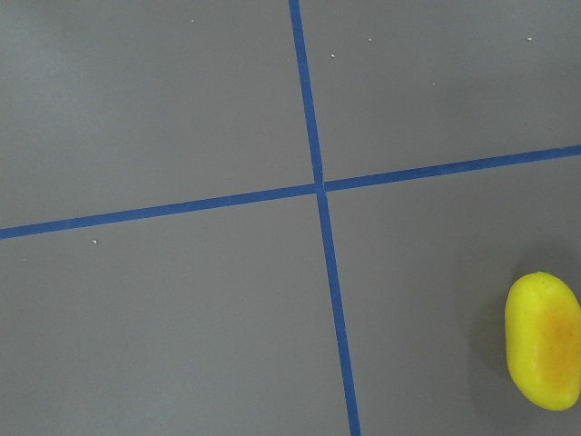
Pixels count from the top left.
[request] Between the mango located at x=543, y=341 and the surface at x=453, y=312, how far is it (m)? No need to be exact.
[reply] around 0.08m
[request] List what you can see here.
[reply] A yellow oblong object, a grey surface and blue lines that cross on it.
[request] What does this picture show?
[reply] It shows a grey surface with crossing blue lines and a smooth yellow oblong object near the right edge.
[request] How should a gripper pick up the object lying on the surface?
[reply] Close the gripper gently across its narrower sides near the middle, since it is smooth and rounded and could slip or roll.
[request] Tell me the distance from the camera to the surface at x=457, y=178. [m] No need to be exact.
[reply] around 0.42m
